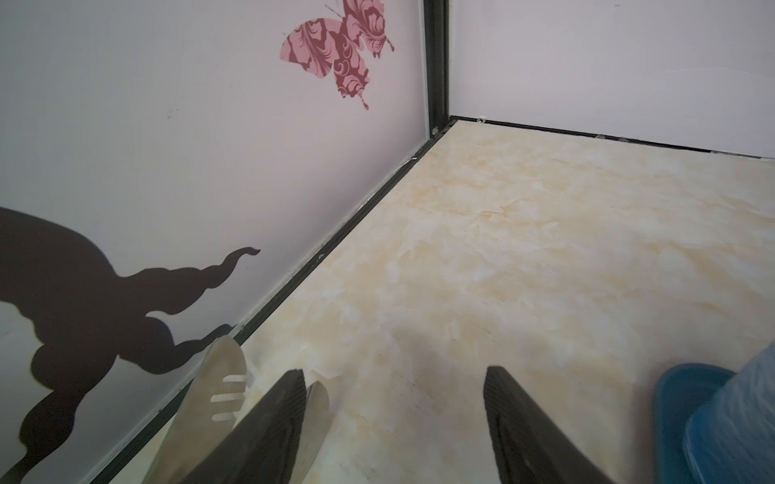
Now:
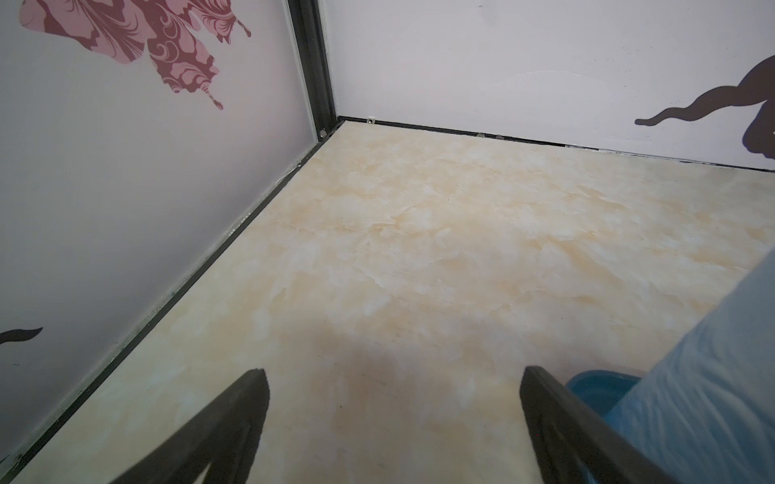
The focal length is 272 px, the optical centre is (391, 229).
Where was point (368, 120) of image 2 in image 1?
[479, 119]
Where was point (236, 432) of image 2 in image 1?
on the gripper
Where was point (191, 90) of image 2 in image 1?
[352, 95]
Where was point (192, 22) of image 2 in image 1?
[360, 44]
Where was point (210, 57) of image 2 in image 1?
[366, 70]
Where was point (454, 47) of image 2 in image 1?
[581, 49]
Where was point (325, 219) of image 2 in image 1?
[441, 202]
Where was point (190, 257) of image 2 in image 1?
[334, 221]
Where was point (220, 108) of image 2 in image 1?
[367, 109]
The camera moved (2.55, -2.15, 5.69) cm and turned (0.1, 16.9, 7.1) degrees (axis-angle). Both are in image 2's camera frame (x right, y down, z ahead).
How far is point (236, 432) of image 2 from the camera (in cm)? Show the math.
Same point in image 1: it moves with the camera, so can't triangulate
Depth by eye: about 8.0 cm
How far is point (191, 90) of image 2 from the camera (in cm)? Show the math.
Same point in image 1: (352, 95)
Lens distortion: small, but non-square pixels can throw off triangulation
Depth by eye: about 27.1 cm
